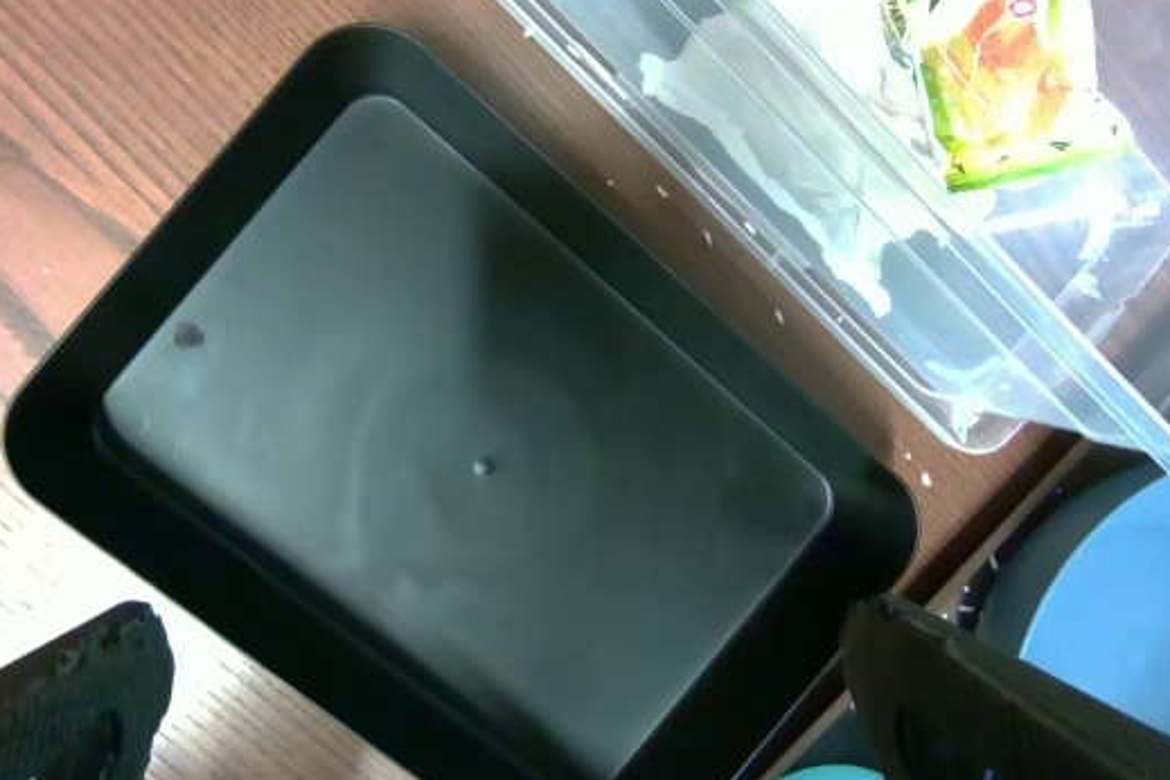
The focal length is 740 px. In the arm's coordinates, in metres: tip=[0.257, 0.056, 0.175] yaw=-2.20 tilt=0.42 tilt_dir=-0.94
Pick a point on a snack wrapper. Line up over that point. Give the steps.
Snack wrapper: pixel (988, 30)
Going straight down, the gripper lands at: (432, 443)
Offset right in the picture ≈ 0.177 m
Offset up in the picture ≈ 0.141 m
Picture right, in the arm's axes = (cos(yaw), sin(yaw)) = (cos(-2.20), sin(-2.20)) = (-0.589, -0.808)
Picture up, in the arm's axes = (-sin(yaw), cos(yaw)) = (0.808, -0.589)
Move = offset right × picture right + offset up × picture up = 0.177 × (-0.589, -0.808) + 0.141 × (0.808, -0.589) = (0.010, -0.226) m
Target = tip + move = (0.257, 0.056) + (0.010, -0.226) = (0.267, -0.170) m
Length of the move = √(0.010² + (-0.226)²) = 0.226 m
Lined up before moving (within 0.02 m)? 0.226 ≥ 0.02, so no
